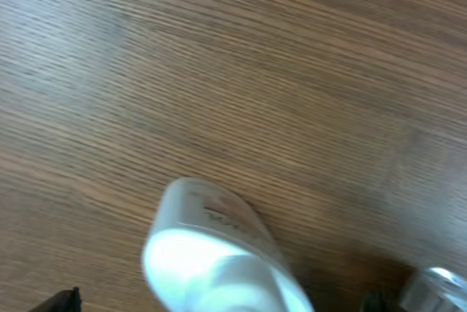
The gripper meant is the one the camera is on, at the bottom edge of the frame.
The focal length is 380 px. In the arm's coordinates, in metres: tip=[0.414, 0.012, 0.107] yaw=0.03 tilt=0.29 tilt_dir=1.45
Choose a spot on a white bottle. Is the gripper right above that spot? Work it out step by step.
White bottle: pixel (197, 228)
Where the gripper would land: (218, 280)
Offset right in the picture: about -0.007 m
Offset up in the picture: about 0.013 m
Picture right, in the arm's axes = (cos(yaw), sin(yaw)) = (cos(0.03), sin(0.03)) = (1.000, 0.030)
Picture up, in the arm's axes = (-sin(yaw), cos(yaw)) = (-0.030, 1.000)
Move = offset right * picture right + offset up * picture up = -0.007 * (1.000, 0.030) + 0.013 * (-0.030, 1.000) = (-0.007, 0.013) m
Goal = tip + move = (0.414, 0.012) + (-0.007, 0.013) = (0.407, 0.025) m
Length of the move = sqrt((-0.007)^2 + 0.013^2) = 0.015 m
Lined up (within 0.02 m)? 0.015 < 0.02, so yes
